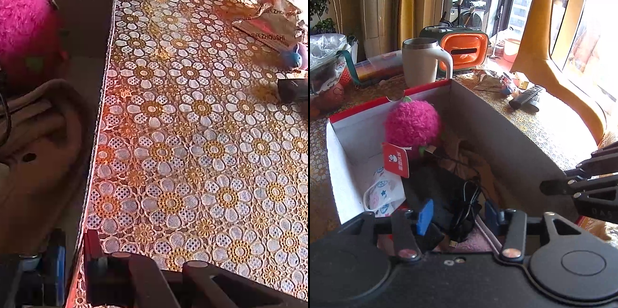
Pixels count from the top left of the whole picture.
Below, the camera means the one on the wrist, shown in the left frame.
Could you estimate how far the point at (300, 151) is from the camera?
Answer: 325 mm
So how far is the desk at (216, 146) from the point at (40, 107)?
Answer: 156 mm
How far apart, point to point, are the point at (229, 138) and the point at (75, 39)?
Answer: 167 mm
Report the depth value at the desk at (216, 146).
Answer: 309 mm
